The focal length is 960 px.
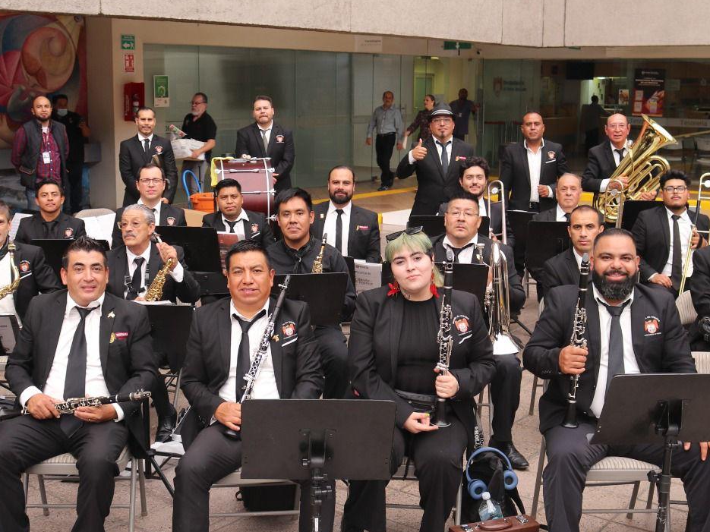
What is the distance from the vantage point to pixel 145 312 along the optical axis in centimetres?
502

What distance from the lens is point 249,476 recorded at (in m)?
3.88

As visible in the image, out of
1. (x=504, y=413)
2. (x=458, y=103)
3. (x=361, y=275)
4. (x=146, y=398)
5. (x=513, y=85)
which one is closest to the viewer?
(x=146, y=398)

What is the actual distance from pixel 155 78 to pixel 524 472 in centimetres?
1008

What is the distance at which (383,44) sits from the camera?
59.6ft

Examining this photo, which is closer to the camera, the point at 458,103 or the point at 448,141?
the point at 448,141

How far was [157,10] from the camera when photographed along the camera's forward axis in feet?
31.7

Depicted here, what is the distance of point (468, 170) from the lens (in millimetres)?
8022

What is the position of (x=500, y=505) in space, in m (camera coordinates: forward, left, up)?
(4.75, -0.71, -1.18)

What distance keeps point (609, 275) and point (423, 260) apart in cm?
97

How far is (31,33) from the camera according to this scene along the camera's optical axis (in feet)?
44.2

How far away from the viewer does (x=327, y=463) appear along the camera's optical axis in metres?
3.90

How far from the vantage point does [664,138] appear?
8.83 meters

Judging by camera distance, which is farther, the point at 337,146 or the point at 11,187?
the point at 337,146

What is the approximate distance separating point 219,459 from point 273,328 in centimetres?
72

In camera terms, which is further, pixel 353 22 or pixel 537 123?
pixel 353 22

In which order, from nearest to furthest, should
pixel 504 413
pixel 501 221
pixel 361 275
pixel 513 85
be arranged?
pixel 504 413
pixel 361 275
pixel 501 221
pixel 513 85

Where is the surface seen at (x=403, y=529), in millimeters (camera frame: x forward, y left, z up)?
(5176, -261, -1419)

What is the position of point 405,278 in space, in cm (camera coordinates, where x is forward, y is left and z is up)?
(476, -25, -6)

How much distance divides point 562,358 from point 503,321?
2.04 m

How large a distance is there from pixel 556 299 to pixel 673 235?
2.99 metres

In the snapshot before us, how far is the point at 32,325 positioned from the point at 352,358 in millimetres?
1657

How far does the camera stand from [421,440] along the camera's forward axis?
468cm
